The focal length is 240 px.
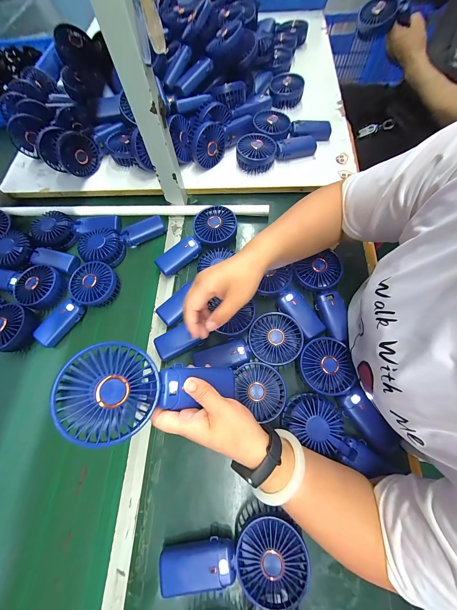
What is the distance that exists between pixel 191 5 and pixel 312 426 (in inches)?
40.50

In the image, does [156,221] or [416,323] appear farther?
[156,221]

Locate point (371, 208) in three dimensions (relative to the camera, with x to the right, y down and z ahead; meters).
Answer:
(0.186, -0.125, 0.310)

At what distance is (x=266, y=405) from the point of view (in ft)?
1.21

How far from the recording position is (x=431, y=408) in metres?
0.21

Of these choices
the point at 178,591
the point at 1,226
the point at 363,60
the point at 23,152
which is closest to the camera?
the point at 178,591

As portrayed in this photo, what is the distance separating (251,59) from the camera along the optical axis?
575 millimetres

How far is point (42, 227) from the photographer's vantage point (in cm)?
50.6

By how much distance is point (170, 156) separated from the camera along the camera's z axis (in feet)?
1.40

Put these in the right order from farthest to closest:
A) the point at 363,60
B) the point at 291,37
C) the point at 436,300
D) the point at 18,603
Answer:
the point at 363,60 → the point at 291,37 → the point at 18,603 → the point at 436,300

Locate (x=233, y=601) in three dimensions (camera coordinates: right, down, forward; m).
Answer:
(0.006, 0.391, 0.315)

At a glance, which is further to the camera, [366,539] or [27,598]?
[27,598]

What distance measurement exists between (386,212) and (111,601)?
610 mm

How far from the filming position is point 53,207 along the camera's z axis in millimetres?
532

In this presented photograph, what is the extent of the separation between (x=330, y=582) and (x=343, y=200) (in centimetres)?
51.4

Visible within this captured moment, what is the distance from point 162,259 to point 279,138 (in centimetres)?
38.6

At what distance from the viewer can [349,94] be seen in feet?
2.72

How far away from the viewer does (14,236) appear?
19.80 inches

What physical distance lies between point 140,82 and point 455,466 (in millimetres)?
545

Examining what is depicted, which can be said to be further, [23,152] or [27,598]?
[23,152]

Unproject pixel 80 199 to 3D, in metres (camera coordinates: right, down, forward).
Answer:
(-0.354, -0.253, 0.573)

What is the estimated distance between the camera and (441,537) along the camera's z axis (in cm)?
20.3

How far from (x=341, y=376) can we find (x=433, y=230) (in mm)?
235
